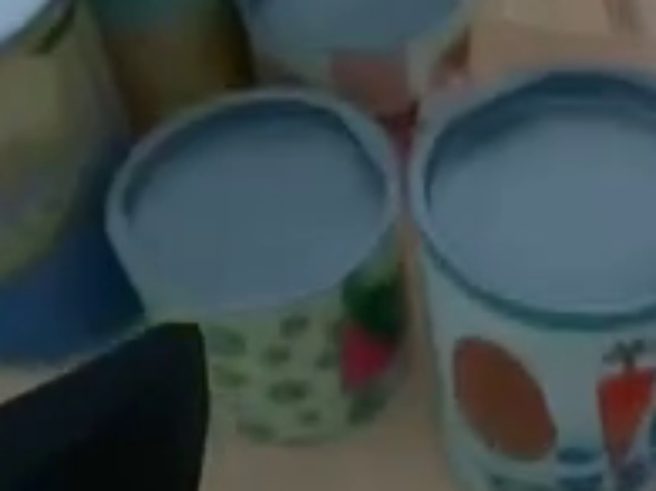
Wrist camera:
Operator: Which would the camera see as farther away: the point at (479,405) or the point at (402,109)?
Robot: I'd go with the point at (402,109).
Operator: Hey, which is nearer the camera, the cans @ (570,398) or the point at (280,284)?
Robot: The cans @ (570,398), I think.
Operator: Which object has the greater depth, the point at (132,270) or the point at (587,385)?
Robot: The point at (132,270) is more distant.
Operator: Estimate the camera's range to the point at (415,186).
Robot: Maybe 0.208 metres.
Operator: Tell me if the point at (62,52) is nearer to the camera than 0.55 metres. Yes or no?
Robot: yes
